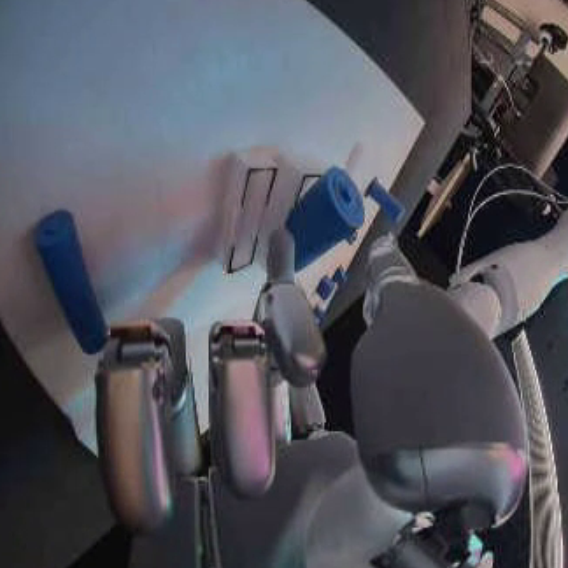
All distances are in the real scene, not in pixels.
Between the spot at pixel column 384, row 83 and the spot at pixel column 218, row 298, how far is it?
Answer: 18.1 cm
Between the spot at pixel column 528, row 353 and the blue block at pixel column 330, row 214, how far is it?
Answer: 326.7 cm
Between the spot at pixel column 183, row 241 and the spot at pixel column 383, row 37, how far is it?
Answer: 16.0 cm
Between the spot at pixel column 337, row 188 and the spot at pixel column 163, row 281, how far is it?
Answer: 10.0 cm
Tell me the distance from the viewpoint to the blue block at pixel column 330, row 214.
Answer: 12.0 cm
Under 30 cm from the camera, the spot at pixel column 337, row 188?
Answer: yes
